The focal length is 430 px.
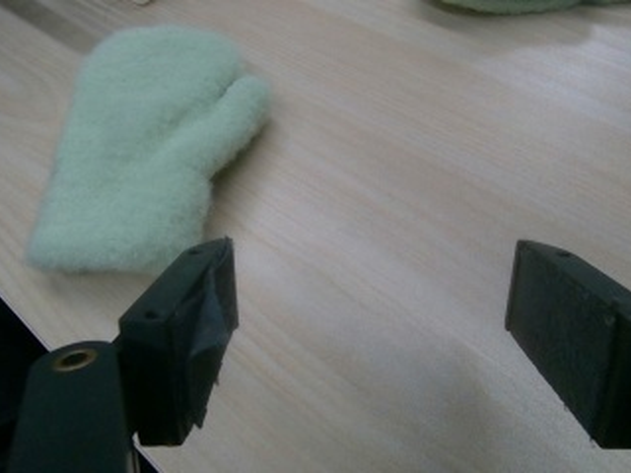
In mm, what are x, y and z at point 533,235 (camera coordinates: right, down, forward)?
(74, 0, 141)

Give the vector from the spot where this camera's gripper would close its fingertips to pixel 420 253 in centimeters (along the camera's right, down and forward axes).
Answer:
(2.2, -0.1, 3.2)

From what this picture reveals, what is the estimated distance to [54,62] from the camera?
0.746ft

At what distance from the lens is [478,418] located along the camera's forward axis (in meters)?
0.116

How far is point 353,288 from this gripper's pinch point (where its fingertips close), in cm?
3.1

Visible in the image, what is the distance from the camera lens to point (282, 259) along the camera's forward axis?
150 mm

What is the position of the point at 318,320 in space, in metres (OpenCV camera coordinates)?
(0.001, 0.027, 0.137)

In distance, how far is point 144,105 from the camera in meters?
0.168

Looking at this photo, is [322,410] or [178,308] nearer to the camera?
[178,308]

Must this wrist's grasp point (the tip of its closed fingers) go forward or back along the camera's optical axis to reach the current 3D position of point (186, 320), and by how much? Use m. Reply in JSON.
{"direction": "back", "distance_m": 0.039}

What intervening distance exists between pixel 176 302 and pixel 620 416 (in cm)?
7.3

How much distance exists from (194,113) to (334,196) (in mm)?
64

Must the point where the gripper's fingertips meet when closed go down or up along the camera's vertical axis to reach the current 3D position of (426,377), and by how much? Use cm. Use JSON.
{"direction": "down", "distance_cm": 3.5}

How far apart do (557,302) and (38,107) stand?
0.768 ft

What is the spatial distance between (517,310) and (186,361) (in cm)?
7.1

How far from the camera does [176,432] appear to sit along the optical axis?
0.071 m

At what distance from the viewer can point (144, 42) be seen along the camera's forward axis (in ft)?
0.605

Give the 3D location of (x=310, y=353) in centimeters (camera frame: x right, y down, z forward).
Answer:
(-0.1, 3.6, 13.2)

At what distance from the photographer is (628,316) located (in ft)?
0.204

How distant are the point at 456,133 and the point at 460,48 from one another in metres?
0.052

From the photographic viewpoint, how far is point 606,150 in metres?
0.155

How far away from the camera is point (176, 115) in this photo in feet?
0.546

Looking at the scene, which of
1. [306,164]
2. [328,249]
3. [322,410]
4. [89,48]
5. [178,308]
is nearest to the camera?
[178,308]

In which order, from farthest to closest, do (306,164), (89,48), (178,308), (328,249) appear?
(89,48), (306,164), (328,249), (178,308)

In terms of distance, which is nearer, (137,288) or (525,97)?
(137,288)

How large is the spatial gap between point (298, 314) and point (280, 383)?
22 millimetres

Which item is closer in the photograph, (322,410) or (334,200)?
(322,410)
